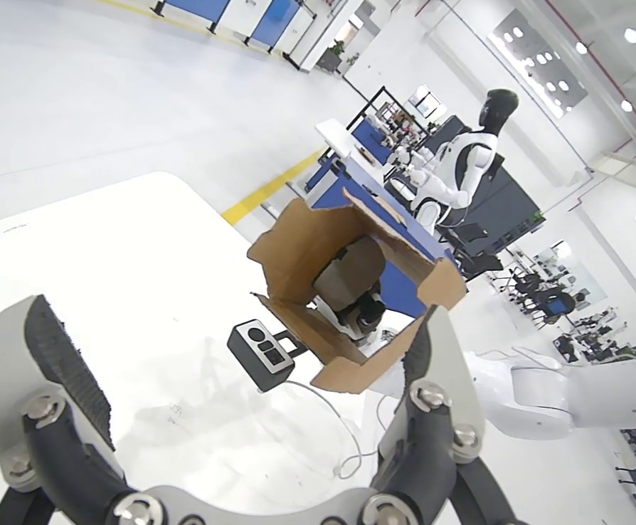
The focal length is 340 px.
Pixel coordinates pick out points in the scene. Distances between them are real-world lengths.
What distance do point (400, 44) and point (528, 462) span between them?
21.213ft

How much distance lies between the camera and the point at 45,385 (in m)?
0.069

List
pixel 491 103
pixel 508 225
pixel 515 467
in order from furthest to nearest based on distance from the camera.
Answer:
pixel 508 225 → pixel 515 467 → pixel 491 103

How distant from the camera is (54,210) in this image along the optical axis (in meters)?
0.417

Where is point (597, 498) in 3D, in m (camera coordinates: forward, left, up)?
(3.731, -3.108, -2.575)

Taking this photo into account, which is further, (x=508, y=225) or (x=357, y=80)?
(x=357, y=80)

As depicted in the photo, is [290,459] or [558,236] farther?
[558,236]

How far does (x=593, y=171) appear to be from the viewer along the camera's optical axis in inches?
240.85

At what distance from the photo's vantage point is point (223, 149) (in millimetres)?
2698

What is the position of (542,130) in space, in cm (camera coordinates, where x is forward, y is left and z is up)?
(621.7, -364.9, 214.7)

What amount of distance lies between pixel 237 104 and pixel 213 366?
149.27 inches

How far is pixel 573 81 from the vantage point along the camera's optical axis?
19.614ft

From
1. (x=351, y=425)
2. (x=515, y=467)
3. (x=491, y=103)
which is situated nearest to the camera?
(x=351, y=425)

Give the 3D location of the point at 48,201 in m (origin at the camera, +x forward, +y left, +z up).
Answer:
(1.208, 1.061, 0.253)

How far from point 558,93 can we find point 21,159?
734.0cm

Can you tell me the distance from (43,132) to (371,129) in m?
2.345

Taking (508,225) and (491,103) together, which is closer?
(491,103)

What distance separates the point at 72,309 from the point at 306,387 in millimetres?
367

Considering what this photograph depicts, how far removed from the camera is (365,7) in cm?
631.7

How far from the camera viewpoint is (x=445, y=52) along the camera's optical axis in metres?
6.260

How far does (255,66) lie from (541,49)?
14.798 feet

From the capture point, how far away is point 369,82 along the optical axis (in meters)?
6.642

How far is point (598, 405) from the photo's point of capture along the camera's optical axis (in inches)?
16.84
